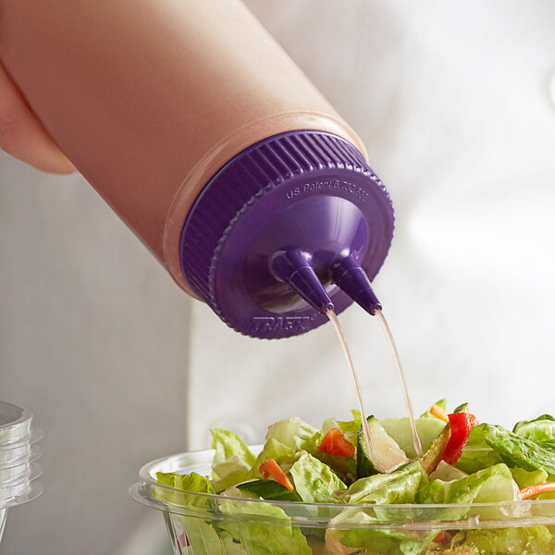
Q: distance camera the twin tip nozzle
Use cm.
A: 37.6
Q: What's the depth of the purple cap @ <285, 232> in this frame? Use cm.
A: 37.5
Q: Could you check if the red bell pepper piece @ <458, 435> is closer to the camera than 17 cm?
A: no
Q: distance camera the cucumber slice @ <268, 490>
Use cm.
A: 38.1
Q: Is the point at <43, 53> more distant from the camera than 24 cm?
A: yes
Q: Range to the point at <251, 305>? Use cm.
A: 39.3
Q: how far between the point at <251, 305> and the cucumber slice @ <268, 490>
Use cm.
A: 6.2
